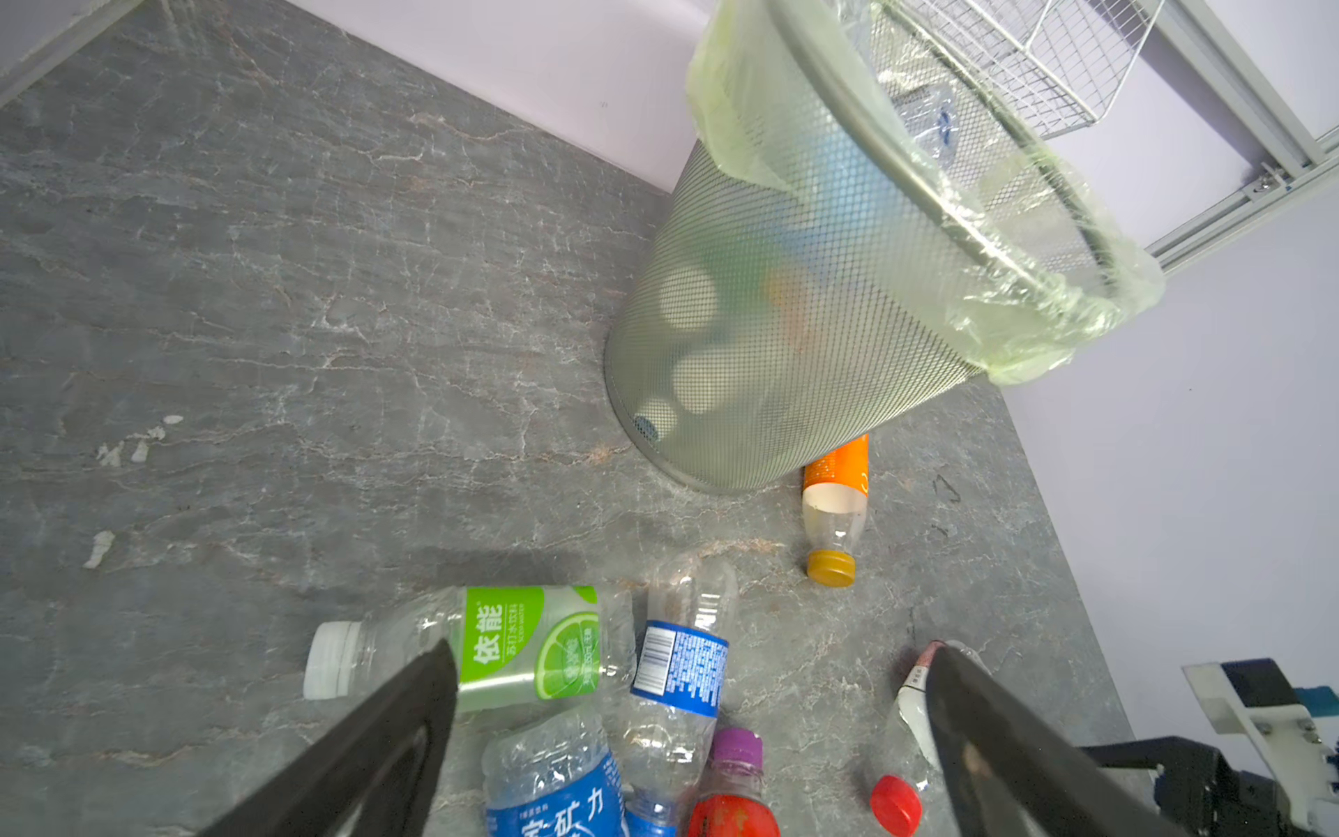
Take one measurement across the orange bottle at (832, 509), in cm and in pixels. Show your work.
True span ≈ 5.5 cm
Edges: (802, 509), (866, 511)
Span in pixels = √((866 − 802)² + (511 − 509)²) = 64 px
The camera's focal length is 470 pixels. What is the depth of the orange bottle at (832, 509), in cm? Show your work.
Distance from the camera = focal length × true span ÷ span in pixels = 470 × 5.5 ÷ 64 = 40.4 cm
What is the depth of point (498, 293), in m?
0.412
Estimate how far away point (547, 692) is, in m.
0.253
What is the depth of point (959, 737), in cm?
8.3
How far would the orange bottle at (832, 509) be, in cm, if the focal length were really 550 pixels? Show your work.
Distance from the camera = focal length × true span ÷ span in pixels = 550 × 5.5 ÷ 64 = 47.3 cm
